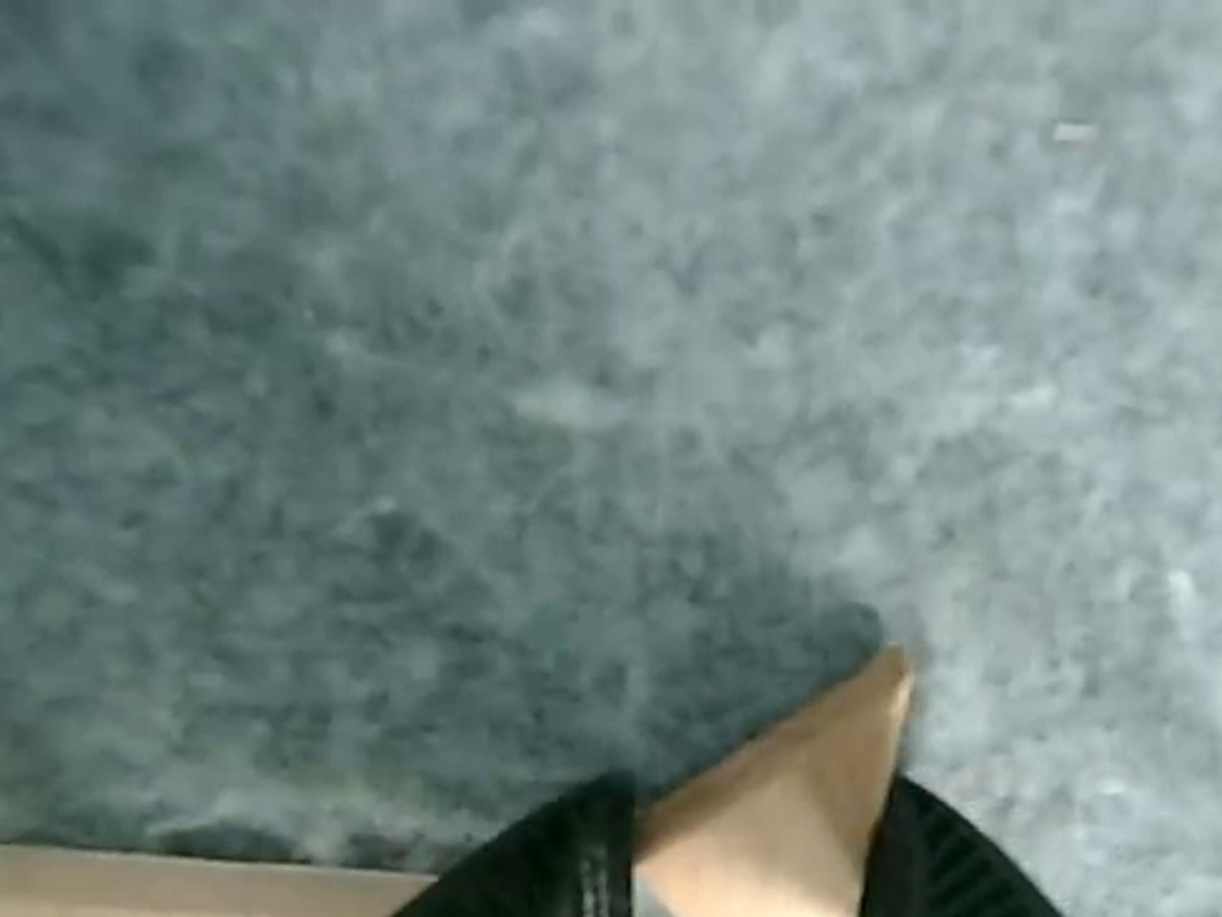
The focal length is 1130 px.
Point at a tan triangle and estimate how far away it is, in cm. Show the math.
Position in the image: (752, 853)
Edge pixels: (651, 811), (864, 858)
Size in pixels = √((864 - 651)² + (858 - 811)²) = 218 px
Real size ≈ 2.2 cm
Depth = focal length × real size / size in pixels = 1130 × 2.2 / 218 = 11.4 cm
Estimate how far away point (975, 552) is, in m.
0.108
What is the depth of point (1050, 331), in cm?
9.9
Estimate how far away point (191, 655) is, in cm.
11.3
